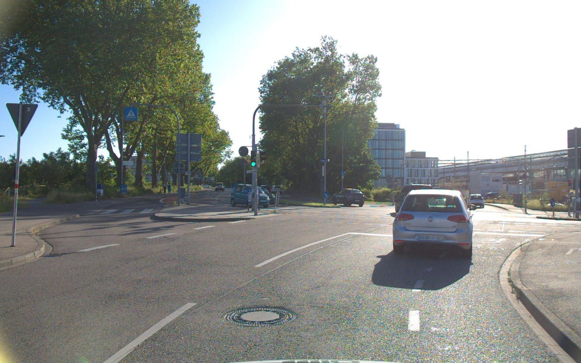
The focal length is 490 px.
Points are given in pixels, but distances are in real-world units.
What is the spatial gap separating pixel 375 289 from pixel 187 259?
4.27m

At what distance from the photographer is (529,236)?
15.3 meters

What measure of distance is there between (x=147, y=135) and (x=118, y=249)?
5475 cm

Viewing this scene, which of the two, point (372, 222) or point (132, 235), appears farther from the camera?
point (372, 222)

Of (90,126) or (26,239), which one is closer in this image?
(26,239)

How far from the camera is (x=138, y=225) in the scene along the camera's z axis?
1836 cm

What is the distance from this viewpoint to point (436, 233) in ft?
33.4

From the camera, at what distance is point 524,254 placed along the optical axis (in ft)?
36.3

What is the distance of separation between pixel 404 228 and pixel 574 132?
28.4m

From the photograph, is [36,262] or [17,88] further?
[17,88]

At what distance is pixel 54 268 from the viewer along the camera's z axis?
8.97m

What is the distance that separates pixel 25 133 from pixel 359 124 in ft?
204

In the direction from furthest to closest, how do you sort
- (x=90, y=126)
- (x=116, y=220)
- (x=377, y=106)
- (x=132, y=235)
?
(x=377, y=106)
(x=90, y=126)
(x=116, y=220)
(x=132, y=235)

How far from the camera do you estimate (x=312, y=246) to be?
1185 cm

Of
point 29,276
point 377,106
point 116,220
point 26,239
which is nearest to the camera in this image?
point 29,276

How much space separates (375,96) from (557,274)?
59.5 m

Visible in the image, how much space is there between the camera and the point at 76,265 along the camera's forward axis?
9235 millimetres

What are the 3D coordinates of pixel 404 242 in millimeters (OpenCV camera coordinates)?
(2329, 1302, 10440)

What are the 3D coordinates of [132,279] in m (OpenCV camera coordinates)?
(-2.59, 1.53, 7.77)

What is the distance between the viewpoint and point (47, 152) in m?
57.5

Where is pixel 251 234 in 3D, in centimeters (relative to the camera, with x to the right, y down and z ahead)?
(-134, 162, 1483)

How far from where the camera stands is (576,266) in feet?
29.1

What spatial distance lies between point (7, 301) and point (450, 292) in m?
6.08
